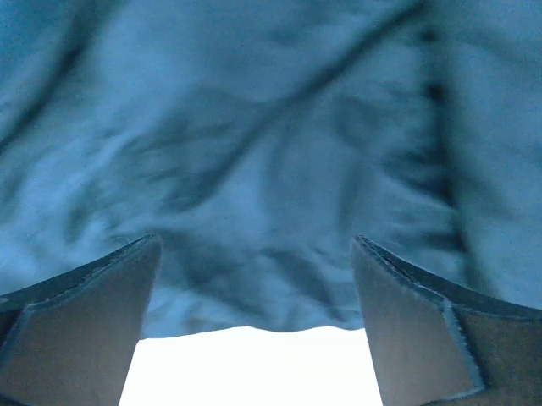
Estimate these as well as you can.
Would you say point (14, 295) sits under 50 mm away from the camera?
no
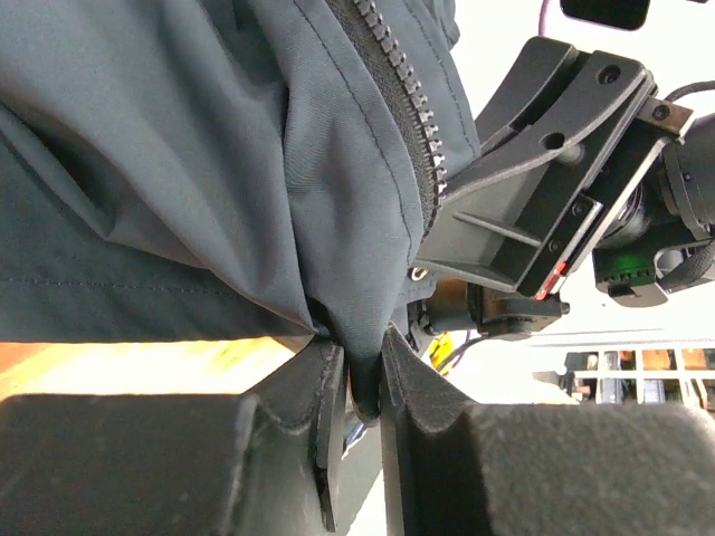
Would you say point (148, 86) sits under 52 mm away from the camera?
no
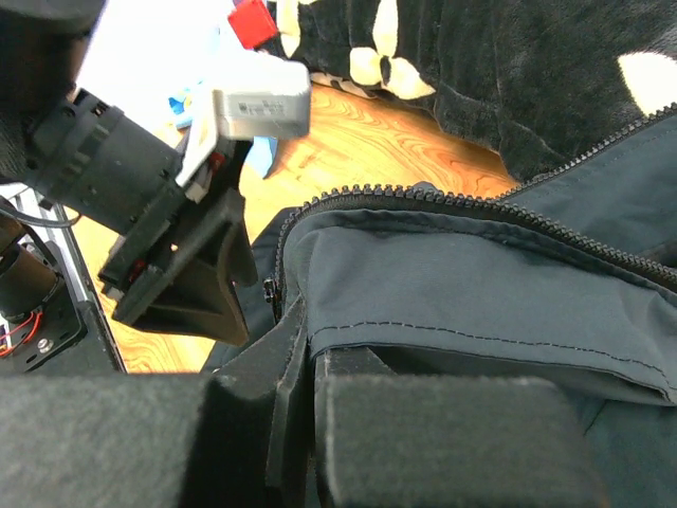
Would you say point (585, 118) sits under 140 mm away from the camera?
no
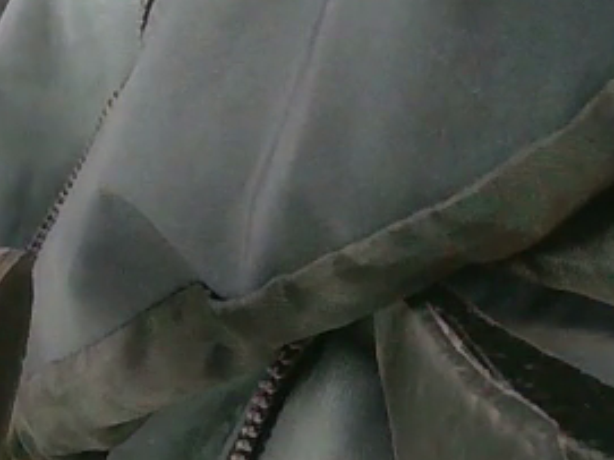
Would you say point (526, 236) sits under 200 mm away from the camera?
yes
